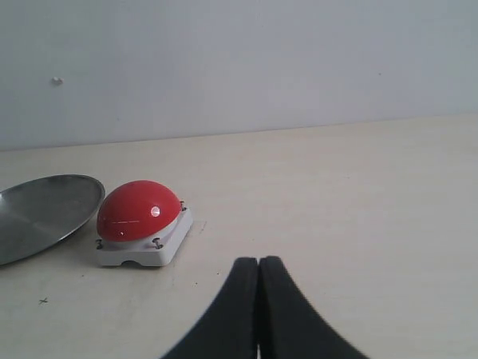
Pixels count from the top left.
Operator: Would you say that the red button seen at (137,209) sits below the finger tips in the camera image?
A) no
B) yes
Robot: A
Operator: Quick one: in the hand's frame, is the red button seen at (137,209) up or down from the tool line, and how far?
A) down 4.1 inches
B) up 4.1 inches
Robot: A
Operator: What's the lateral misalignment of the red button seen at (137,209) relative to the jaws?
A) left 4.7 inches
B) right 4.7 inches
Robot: A
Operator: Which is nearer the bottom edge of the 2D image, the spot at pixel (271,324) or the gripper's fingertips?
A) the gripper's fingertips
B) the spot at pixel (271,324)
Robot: B
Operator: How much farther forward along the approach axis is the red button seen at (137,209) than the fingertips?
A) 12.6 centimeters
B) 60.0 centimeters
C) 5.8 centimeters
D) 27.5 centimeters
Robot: D
